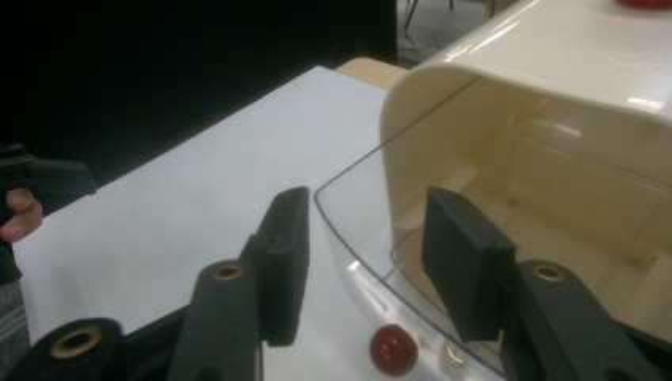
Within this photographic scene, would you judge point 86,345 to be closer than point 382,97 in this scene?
Yes

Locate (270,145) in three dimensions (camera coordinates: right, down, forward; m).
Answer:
(-0.088, -0.061, 0.468)

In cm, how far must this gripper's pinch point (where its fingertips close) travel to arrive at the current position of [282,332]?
4.8

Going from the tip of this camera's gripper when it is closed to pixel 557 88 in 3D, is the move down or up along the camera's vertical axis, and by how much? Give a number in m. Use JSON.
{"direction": "up", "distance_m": 0.035}

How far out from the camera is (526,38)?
115mm

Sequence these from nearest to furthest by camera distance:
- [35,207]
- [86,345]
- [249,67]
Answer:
1. [86,345]
2. [35,207]
3. [249,67]

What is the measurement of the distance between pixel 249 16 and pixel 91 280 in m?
0.776

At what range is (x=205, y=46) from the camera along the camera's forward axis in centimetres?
84.7

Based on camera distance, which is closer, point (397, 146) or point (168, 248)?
point (397, 146)

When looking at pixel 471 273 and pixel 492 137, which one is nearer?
pixel 471 273

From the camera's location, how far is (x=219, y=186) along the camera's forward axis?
425 millimetres

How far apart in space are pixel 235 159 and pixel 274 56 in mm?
649

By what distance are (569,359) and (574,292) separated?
0.056 feet

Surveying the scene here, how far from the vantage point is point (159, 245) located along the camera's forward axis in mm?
371

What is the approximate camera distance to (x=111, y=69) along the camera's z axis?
2.372 feet

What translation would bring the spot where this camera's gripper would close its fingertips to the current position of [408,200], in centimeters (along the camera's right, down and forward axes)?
(3.4, 0.0, 8.9)

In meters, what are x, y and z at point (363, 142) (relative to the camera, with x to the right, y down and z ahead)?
(0.036, -0.061, 0.440)

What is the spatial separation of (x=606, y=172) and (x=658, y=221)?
0.046 meters

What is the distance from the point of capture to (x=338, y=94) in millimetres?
533

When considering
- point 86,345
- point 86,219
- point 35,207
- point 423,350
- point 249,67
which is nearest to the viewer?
point 86,345

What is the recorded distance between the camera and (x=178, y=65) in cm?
82.0

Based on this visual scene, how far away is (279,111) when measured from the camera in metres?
0.523

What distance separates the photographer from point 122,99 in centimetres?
76.1

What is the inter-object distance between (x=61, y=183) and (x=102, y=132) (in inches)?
24.27

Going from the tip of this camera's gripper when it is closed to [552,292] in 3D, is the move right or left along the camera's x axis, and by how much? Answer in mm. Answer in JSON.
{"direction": "right", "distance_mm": 30}

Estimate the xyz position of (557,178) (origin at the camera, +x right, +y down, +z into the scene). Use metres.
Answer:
(0.176, -0.009, 0.272)

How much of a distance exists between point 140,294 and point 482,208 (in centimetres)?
32.9
